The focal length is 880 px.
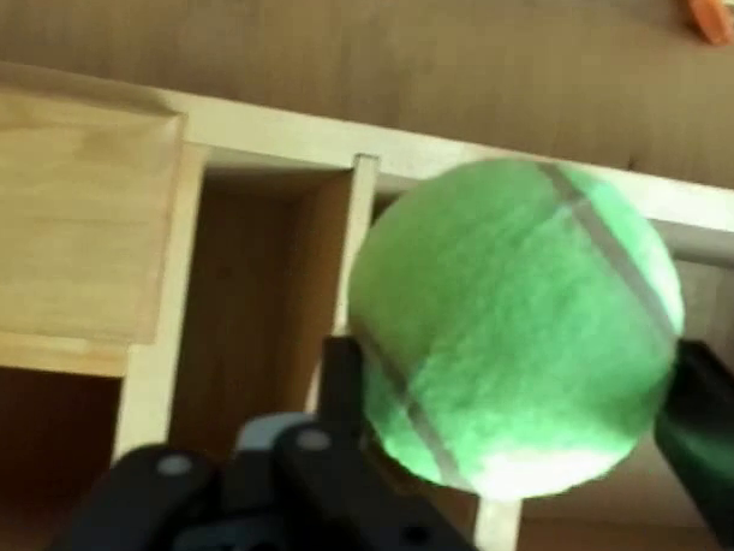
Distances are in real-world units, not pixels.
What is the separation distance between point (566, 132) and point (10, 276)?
13.09 inches

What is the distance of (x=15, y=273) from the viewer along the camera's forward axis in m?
0.301

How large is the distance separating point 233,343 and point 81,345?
0.153 m

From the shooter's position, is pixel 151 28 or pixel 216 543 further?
pixel 151 28

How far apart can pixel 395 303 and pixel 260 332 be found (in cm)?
31.8

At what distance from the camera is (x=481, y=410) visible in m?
0.146

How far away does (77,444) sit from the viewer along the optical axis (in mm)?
437

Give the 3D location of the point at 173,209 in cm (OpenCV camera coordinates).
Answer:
(-6.9, -2.3, 31.4)

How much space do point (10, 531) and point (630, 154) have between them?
1.281 ft

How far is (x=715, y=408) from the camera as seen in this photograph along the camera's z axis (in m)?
0.142

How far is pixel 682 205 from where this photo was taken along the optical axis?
1.245ft

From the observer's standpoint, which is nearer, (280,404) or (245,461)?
(245,461)

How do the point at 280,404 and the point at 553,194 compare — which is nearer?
the point at 553,194

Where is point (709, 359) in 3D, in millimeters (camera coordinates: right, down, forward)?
(59, 15, 154)

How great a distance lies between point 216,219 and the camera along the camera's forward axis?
1.503 ft

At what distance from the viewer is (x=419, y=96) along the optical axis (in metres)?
0.493

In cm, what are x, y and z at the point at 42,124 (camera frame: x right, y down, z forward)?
(-11.0, -5.1, 29.7)

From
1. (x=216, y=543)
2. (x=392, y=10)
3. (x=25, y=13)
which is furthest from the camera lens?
(x=392, y=10)

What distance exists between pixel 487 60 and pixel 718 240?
16.6 cm

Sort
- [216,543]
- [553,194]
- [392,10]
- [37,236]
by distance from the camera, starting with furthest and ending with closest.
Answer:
[392,10] → [37,236] → [553,194] → [216,543]

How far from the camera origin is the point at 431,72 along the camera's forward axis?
494 mm

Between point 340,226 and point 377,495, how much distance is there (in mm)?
251

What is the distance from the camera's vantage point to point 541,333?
146 millimetres
